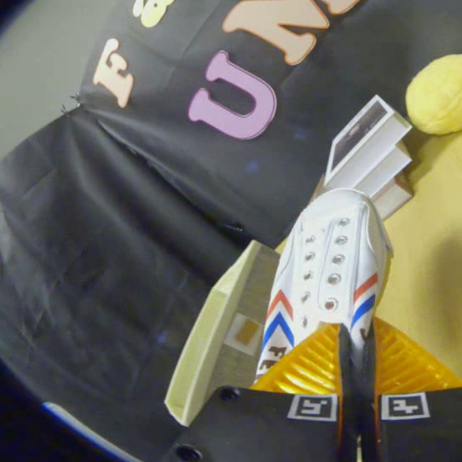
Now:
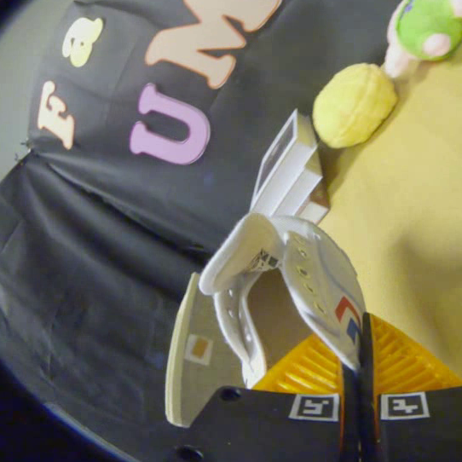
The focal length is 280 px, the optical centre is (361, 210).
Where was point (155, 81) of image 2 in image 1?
[229, 49]
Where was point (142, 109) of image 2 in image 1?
[209, 76]
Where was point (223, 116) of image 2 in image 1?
[293, 94]
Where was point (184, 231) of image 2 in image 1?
[227, 207]
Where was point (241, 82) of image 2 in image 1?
[318, 62]
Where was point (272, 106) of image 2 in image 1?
[344, 91]
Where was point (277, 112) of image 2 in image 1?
[350, 97]
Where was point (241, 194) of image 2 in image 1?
[296, 178]
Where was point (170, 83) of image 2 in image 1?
[244, 53]
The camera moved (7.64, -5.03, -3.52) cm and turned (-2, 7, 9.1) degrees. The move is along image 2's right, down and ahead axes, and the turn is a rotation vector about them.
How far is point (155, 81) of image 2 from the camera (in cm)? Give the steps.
Match in image 1: (229, 49)
Lens distortion: too large to triangulate
Depth by eye ≈ 66.5 cm
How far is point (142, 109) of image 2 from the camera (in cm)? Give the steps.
Match in image 1: (209, 76)
Lens distortion: too large to triangulate
Depth by eye ≈ 72.1 cm
